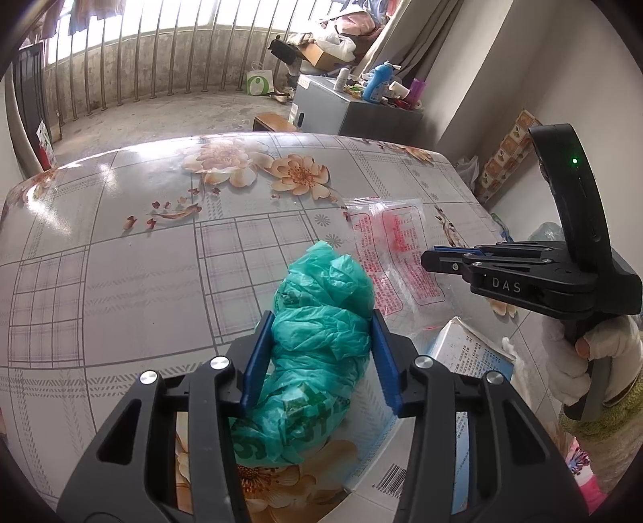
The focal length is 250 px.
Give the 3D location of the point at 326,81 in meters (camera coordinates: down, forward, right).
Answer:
(-0.766, 0.887, 0.012)

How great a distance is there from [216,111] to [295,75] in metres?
0.565

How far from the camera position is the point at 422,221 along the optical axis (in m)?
0.217

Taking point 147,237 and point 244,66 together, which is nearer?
point 147,237

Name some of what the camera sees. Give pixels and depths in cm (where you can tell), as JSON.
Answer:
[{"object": "barcode", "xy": [390, 480]}, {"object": "white glove", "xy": [579, 354]}, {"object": "crumpled teal plastic bag", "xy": [321, 322], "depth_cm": 9.7}]

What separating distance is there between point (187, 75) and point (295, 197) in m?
2.047

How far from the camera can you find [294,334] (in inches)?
3.71

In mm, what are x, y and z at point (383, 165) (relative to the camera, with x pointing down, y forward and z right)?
(-126, 320, 83)

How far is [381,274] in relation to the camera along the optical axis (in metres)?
0.201

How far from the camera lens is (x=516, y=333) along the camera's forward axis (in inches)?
8.24

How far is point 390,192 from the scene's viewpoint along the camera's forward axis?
0.939 ft

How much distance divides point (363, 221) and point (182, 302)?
15.7 cm

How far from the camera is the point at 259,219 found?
198 millimetres

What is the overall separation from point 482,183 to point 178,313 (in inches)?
68.01

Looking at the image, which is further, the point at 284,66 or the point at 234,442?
the point at 284,66

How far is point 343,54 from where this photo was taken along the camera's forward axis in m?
1.033

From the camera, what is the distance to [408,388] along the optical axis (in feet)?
0.213

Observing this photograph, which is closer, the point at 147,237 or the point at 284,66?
the point at 147,237
